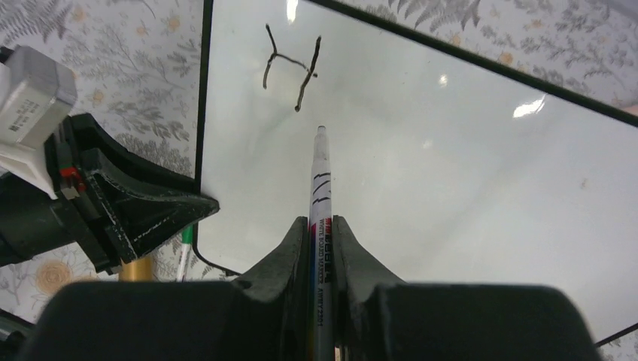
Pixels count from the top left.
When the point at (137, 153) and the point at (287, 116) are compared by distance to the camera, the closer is the point at (287, 116).
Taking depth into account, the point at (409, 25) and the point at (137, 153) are 38.6 cm apart.
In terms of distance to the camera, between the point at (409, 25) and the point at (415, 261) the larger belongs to the point at (409, 25).
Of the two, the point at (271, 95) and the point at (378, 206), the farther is the point at (378, 206).
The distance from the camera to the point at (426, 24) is 43.5 cm.
